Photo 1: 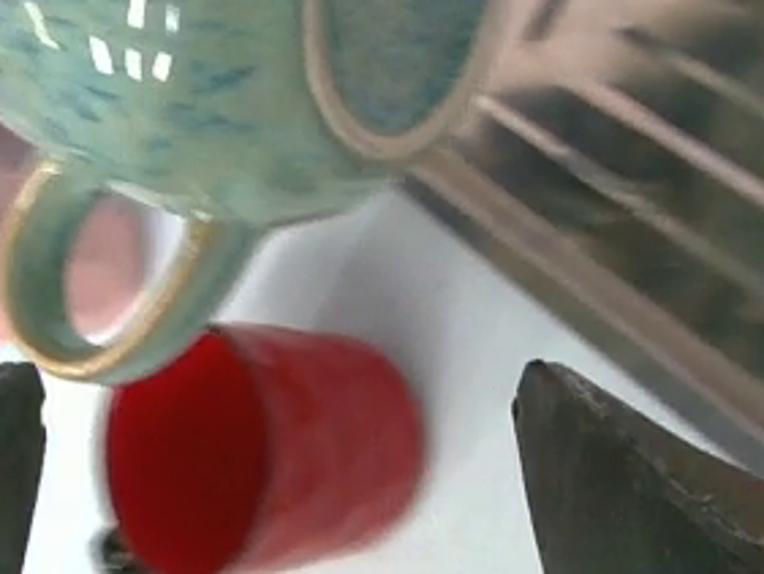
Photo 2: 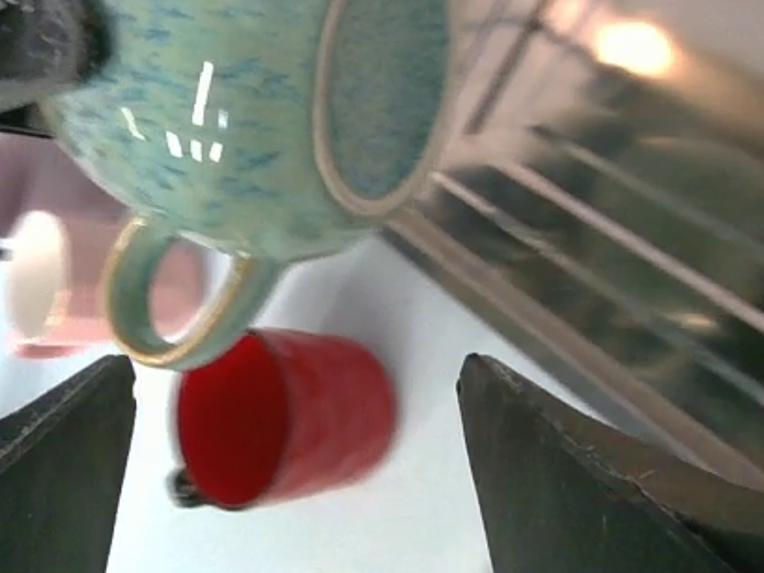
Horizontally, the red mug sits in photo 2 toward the left.
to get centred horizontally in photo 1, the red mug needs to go right.
